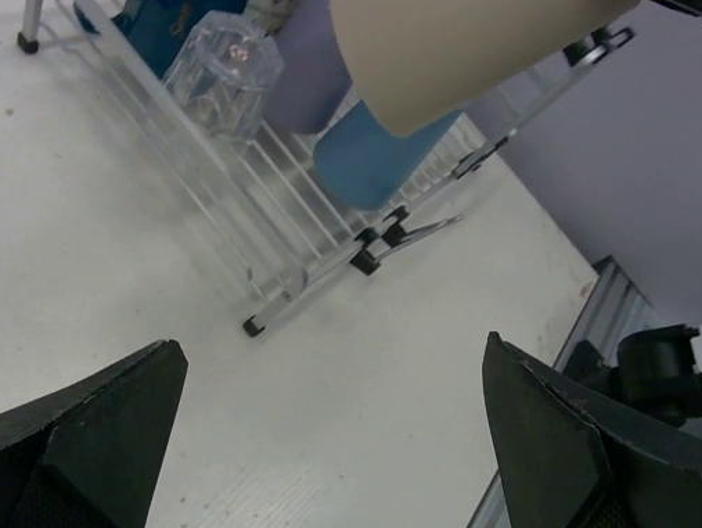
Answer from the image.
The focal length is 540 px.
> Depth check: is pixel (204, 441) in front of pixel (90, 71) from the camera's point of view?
Yes
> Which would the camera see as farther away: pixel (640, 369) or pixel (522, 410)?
Pixel (640, 369)
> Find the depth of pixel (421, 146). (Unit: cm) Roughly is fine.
45 centimeters
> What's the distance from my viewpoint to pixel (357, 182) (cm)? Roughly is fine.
48 centimeters
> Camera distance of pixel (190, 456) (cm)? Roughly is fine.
36 centimeters
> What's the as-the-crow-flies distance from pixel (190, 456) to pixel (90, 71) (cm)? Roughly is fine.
33 centimeters
